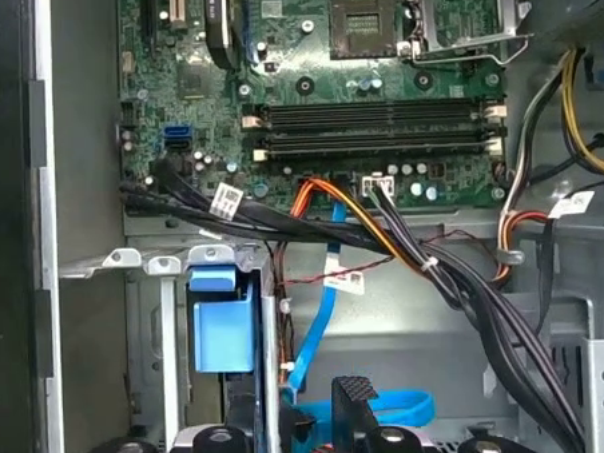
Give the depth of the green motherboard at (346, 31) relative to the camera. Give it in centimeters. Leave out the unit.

33.5

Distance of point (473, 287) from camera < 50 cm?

yes

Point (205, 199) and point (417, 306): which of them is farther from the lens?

point (417, 306)

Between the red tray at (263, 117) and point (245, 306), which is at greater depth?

not found

